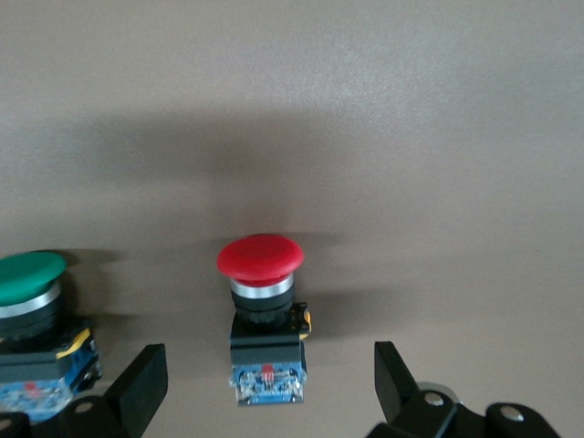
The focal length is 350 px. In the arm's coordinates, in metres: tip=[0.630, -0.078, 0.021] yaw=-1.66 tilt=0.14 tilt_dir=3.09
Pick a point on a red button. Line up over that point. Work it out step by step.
Red button: at (258, 260)
Where the gripper would land: (271, 345)
Gap right in the picture ≈ -0.005 m
Gap up in the picture ≈ 0.041 m
Picture right, in the arm's axes = (cos(yaw), sin(yaw)) = (cos(-1.66), sin(-1.66)) = (-0.089, -0.996)
Picture up, in the arm's axes = (-sin(yaw), cos(yaw)) = (0.996, -0.089)
Move = gap right * picture right + gap up * picture up = -0.005 * (-0.089, -0.996) + 0.041 * (0.996, -0.089) = (0.041, 0.001) m
Goal = tip + move = (0.630, -0.078) + (0.041, 0.001) = (0.671, -0.077) m
Distance to move = sqrt(0.041^2 + 0.001^2) = 0.041 m
Already lined up (within 0.02 m)? 0.041 >= 0.02, so no
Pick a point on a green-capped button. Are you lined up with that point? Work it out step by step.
Green-capped button: at (27, 273)
Where the gripper would land: (271, 345)
Gap right in the picture ≈ -0.114 m
Gap up in the picture ≈ 0.035 m
Picture right, in the arm's axes = (cos(yaw), sin(yaw)) = (cos(-1.66), sin(-1.66)) = (-0.089, -0.996)
Picture up, in the arm's axes = (-sin(yaw), cos(yaw)) = (0.996, -0.089)
Move = gap right * picture right + gap up * picture up = -0.114 * (-0.089, -0.996) + 0.035 * (0.996, -0.089) = (0.045, 0.110) m
Goal = tip + move = (0.630, -0.078) + (0.045, 0.110) = (0.675, 0.032) m
Distance to move = sqrt(0.045^2 + 0.110^2) = 0.119 m
Lined up (within 0.02 m)? 0.119 >= 0.02, so no
